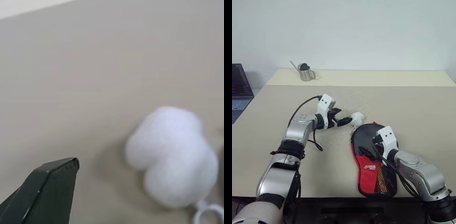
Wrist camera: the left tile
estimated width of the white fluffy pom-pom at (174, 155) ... 2 in
